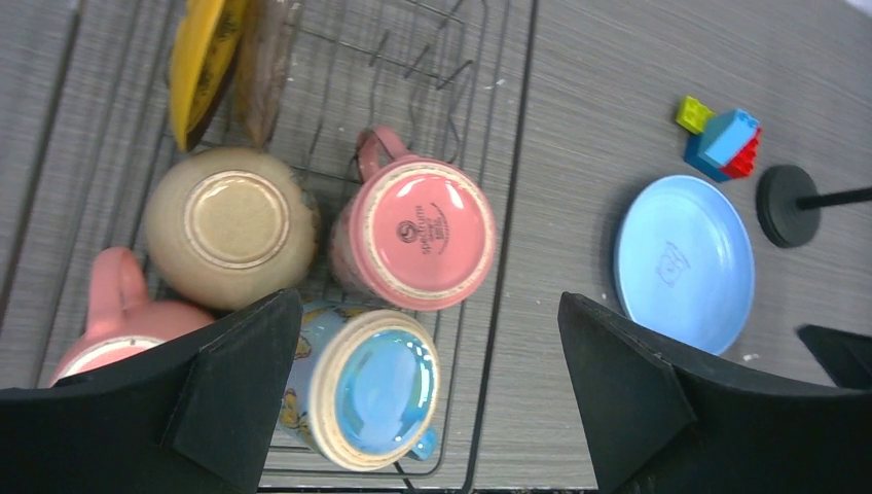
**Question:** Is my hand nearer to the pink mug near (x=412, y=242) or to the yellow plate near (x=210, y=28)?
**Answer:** The nearer one: the pink mug.

